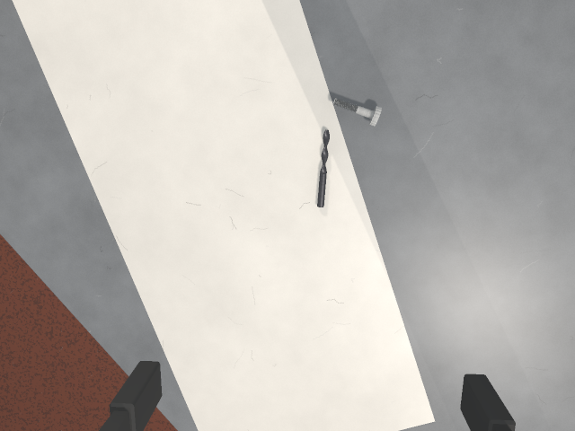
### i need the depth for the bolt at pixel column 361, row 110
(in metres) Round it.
0.33 metres

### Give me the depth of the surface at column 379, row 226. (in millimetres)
362 millimetres

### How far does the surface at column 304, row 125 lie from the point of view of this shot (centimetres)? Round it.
35 centimetres

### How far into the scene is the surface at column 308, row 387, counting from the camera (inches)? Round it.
16 inches

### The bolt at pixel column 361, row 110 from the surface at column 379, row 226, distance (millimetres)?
93 millimetres

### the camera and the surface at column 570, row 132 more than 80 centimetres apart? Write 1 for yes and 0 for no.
0

